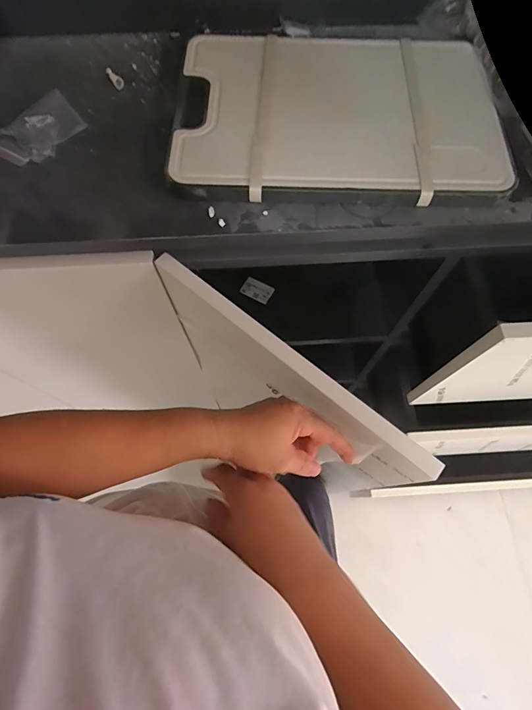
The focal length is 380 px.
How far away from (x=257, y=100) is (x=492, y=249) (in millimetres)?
330

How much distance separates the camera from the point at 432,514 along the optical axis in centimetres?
121.6

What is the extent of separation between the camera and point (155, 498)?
37.9 centimetres

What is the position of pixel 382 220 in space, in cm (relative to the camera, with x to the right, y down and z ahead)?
(12.0, -13.8, 39.1)

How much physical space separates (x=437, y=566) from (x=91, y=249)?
1.325 metres

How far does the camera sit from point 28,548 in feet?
0.617

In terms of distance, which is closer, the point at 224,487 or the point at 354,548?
the point at 224,487

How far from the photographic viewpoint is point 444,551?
1197 millimetres

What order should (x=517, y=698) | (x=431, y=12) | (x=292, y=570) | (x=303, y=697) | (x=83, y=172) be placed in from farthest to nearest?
1. (x=517, y=698)
2. (x=431, y=12)
3. (x=83, y=172)
4. (x=292, y=570)
5. (x=303, y=697)

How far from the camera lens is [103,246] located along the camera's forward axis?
1.294ft

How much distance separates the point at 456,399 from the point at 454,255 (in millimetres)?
272

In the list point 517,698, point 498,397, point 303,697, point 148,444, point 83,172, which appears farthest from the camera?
point 517,698

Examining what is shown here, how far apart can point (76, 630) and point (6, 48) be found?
0.680m

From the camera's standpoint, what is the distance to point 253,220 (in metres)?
0.392

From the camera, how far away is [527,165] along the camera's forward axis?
1.288 ft

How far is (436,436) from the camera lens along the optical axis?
66.4cm

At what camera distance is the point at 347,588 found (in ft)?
0.890

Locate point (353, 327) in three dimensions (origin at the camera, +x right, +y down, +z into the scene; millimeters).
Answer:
(177, -56, 768)

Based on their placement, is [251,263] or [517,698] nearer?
[251,263]

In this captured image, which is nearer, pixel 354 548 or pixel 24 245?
pixel 24 245

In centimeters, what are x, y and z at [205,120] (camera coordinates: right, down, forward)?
(-6.7, -25.8, 41.8)

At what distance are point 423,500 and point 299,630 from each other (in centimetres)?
118.3

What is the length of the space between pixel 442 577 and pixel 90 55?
1.493 m
